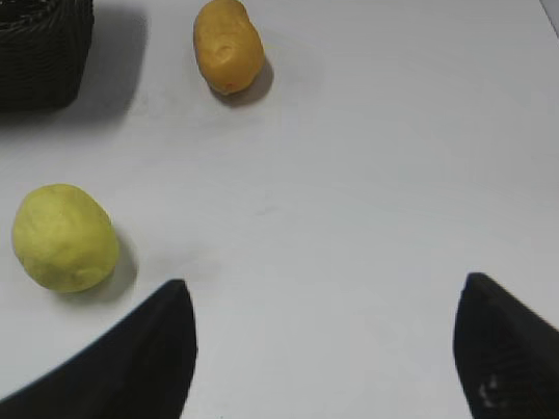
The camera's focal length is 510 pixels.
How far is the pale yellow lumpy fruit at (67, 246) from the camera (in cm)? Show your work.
Actual size ~ 7.4 cm
Edge pixels: (38, 188), (89, 289)
Size in pixels = sqrt((89 - 38)**2 + (289 - 188)**2) = 113 px
Distance from the camera = focal length * actual size / size in pixels = 510 * 7.4 / 113 = 33.4 cm
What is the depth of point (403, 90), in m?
0.485
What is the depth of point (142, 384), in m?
0.090
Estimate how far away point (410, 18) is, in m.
0.551
